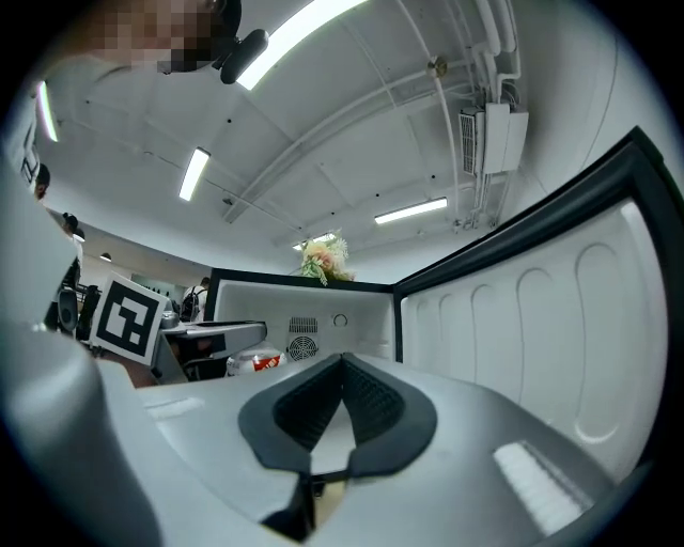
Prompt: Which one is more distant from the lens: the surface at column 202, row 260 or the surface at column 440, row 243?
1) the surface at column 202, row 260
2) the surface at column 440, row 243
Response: 2)

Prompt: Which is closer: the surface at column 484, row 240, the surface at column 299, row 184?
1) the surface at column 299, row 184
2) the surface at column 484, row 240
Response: 2)

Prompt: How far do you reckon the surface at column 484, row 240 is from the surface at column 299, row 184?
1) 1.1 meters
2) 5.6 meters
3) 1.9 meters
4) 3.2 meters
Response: 4)

